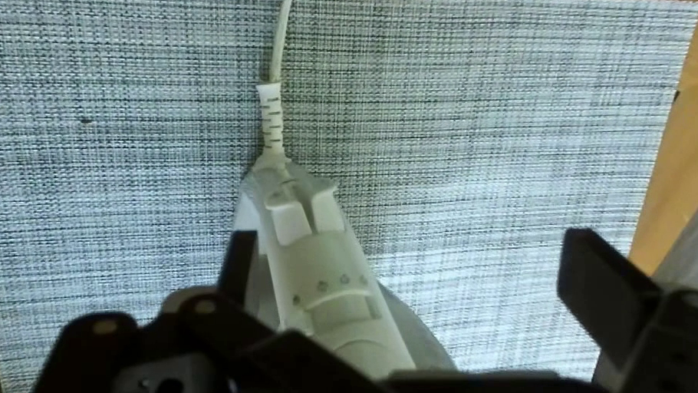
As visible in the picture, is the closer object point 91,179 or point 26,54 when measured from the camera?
point 26,54

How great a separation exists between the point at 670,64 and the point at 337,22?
222 mm

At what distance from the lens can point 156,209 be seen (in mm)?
324

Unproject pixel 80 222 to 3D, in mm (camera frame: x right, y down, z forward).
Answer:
(-156, 15, 316)

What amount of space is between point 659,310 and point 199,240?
268 millimetres

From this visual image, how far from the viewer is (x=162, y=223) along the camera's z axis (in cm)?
32.9

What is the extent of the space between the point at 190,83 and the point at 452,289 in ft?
0.740

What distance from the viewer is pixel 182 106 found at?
0.304 m

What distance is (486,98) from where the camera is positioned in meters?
0.349

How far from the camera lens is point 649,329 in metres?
0.104

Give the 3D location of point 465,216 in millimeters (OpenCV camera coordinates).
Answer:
(76, 13, 378)

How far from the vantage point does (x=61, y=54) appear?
278 millimetres

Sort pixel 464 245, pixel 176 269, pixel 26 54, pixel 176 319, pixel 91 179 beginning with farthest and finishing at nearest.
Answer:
1. pixel 464 245
2. pixel 176 269
3. pixel 91 179
4. pixel 26 54
5. pixel 176 319

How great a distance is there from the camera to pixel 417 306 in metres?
0.398

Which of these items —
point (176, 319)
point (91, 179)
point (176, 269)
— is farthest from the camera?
point (176, 269)

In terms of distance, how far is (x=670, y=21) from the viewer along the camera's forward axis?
1.195 feet

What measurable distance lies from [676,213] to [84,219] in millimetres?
404

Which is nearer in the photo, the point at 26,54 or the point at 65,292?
the point at 26,54

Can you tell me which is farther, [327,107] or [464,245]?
[464,245]

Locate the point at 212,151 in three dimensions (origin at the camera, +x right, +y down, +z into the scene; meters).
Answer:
(-0.079, -0.026, 0.319)

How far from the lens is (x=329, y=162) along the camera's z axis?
0.337 meters

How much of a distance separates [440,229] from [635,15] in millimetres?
176

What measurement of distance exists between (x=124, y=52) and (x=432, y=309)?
10.30 inches
